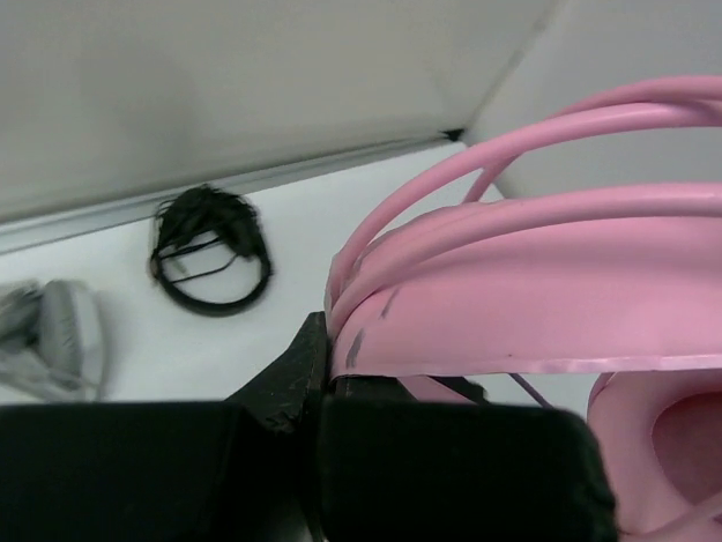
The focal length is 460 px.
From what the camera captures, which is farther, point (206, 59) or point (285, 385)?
point (206, 59)

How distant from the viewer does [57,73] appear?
461 millimetres

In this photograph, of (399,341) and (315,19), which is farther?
(315,19)

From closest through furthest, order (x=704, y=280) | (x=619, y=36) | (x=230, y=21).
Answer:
(x=704, y=280) → (x=230, y=21) → (x=619, y=36)

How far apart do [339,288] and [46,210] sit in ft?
2.19

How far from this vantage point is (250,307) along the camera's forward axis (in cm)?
64.9

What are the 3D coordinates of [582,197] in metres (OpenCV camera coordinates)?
(0.042, -0.014, 0.087)

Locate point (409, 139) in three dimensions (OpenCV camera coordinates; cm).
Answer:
(10.0, -27.0, 93.5)

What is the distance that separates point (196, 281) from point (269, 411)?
609 millimetres

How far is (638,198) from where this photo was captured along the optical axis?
0.08m

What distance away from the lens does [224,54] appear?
0.54m

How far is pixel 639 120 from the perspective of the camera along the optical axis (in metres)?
0.09

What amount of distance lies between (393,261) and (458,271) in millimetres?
15

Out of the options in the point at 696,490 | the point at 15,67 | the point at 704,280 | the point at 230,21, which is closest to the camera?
the point at 704,280

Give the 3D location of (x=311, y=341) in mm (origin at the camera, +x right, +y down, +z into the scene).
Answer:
(-13, 18, 116)

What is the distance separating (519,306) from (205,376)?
56.6 cm

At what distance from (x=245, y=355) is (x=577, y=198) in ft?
1.90

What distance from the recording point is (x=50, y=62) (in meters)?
0.45

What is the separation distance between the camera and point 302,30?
559 millimetres

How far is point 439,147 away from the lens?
0.96 meters

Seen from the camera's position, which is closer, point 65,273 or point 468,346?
point 468,346

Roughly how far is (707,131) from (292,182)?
0.62 metres

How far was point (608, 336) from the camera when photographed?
0.258ft
